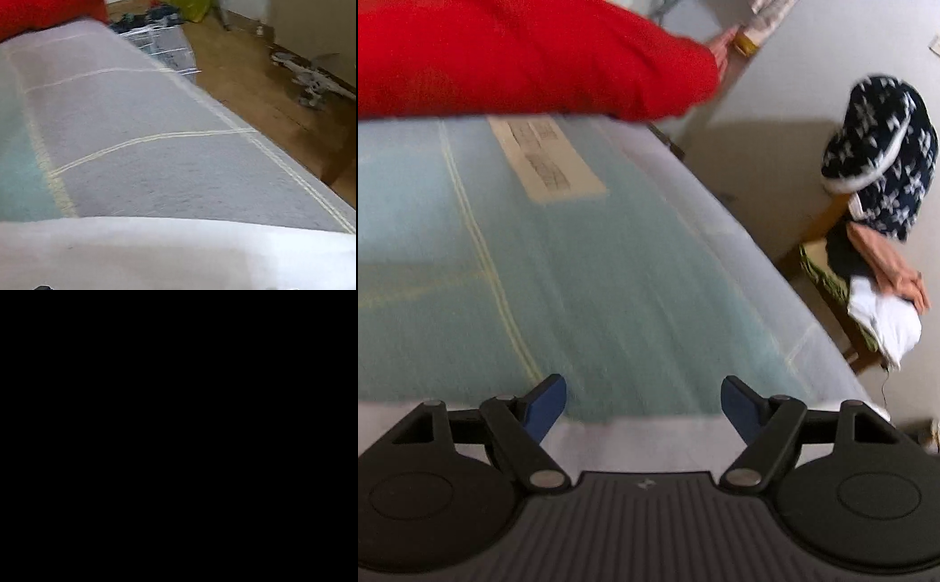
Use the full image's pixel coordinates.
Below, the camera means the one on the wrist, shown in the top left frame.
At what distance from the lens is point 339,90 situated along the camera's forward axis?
1224 millimetres

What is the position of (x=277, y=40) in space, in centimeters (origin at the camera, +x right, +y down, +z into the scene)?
(47.6, -51.5, 167.3)

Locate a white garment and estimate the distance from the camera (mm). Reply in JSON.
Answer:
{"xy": [135, 273], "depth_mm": 169}

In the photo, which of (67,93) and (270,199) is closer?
(270,199)

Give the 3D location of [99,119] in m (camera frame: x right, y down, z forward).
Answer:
(-0.066, -0.022, 0.300)

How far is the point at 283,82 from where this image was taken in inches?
59.00

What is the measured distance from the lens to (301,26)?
1510 millimetres

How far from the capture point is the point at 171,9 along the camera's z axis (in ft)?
6.96

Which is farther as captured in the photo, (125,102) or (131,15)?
(131,15)

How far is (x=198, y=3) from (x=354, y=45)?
1.09 metres

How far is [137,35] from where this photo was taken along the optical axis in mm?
1038

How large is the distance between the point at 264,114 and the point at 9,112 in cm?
109.8

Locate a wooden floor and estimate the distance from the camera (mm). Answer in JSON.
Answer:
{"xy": [281, 107], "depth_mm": 1346}

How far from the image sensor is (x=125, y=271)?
0.17m

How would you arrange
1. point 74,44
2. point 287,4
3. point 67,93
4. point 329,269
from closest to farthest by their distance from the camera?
point 329,269
point 67,93
point 74,44
point 287,4

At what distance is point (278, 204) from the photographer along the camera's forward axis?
0.712 feet

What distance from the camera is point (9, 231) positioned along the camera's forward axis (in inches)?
7.77

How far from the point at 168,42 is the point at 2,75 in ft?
2.06

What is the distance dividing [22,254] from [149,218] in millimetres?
74
